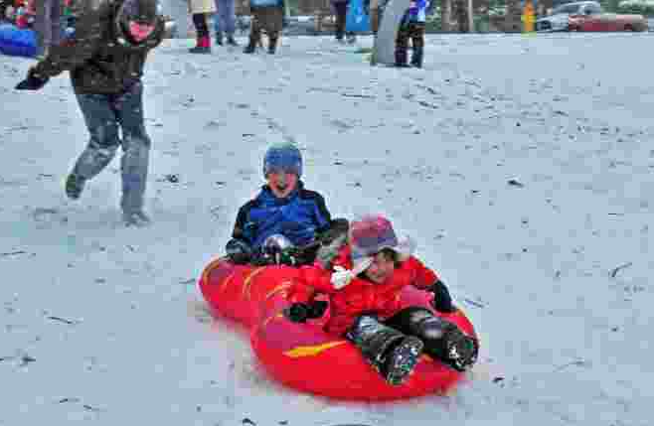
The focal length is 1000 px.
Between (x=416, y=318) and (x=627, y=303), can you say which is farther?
(x=627, y=303)

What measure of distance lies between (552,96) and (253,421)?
923cm

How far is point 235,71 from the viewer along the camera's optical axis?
12.6 meters

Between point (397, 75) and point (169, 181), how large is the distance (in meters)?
5.40

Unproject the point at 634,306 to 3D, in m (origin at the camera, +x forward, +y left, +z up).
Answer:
(5.49, -1.69, -0.51)

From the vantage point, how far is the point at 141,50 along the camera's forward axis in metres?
6.34

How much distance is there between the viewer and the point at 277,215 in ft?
18.0

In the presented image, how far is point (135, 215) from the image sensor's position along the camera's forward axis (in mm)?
6621

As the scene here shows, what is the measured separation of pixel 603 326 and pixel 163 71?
8.62 metres

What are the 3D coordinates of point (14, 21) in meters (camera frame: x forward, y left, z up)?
(14.58, 4.56, 2.80)

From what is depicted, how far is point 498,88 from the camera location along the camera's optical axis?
41.4 feet

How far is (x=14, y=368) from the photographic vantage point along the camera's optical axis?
14.2 ft

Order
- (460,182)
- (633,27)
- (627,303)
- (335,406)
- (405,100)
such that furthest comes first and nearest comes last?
(633,27) → (405,100) → (460,182) → (627,303) → (335,406)

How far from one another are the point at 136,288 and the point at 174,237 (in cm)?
101

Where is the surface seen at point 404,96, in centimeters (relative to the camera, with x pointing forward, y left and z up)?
(1155, -89, 135)

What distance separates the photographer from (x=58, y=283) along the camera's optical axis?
5.46 metres

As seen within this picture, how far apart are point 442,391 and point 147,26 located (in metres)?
3.13

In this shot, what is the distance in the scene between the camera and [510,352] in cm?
479

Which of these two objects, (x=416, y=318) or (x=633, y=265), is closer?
(x=416, y=318)

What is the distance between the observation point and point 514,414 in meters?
4.06

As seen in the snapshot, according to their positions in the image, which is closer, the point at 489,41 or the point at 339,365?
the point at 339,365

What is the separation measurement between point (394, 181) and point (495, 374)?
3899mm

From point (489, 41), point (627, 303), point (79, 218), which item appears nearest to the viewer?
point (627, 303)
